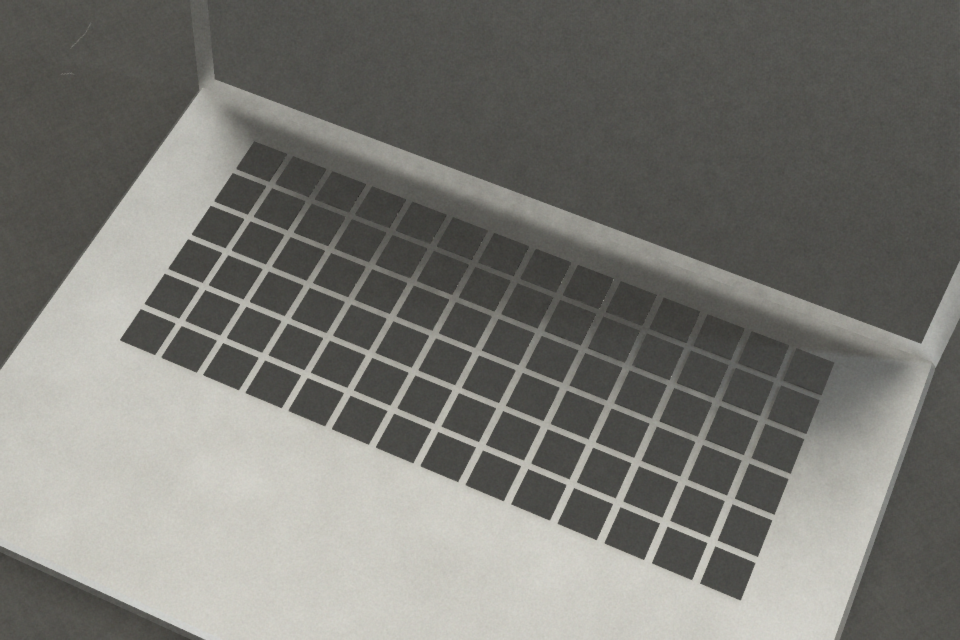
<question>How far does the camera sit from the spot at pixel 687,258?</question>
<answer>26.0 inches</answer>
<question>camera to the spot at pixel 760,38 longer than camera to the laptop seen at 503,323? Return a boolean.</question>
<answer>false</answer>
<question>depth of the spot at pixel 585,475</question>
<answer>24.2 inches</answer>
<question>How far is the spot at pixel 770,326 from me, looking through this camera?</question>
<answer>25.7 inches</answer>
